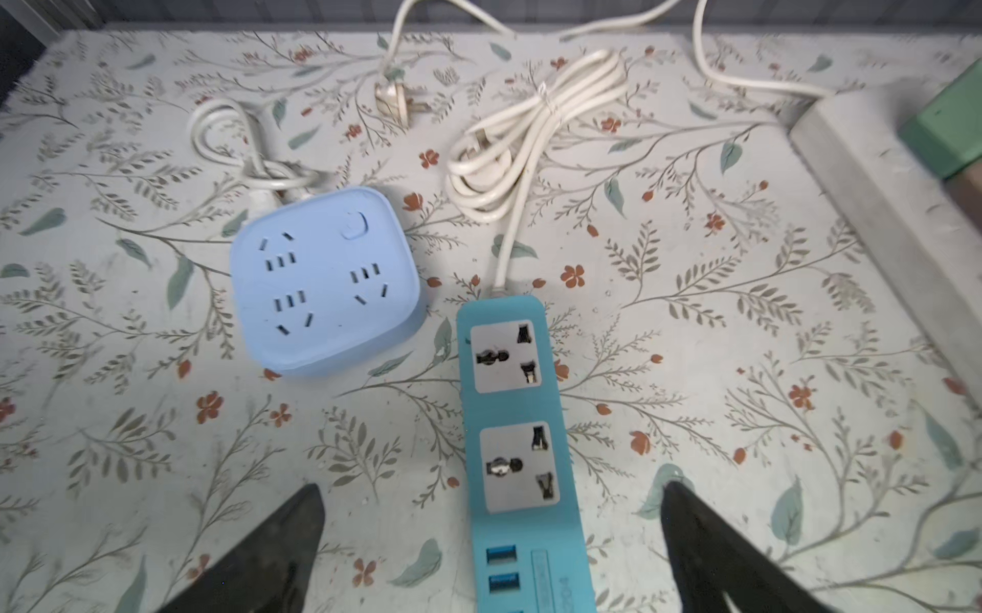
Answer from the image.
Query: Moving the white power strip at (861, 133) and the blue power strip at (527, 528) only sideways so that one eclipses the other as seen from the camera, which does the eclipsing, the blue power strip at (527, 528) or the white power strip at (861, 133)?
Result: the blue power strip
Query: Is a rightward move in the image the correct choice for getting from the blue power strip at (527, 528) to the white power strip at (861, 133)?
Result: yes
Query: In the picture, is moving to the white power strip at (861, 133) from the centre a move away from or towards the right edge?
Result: towards
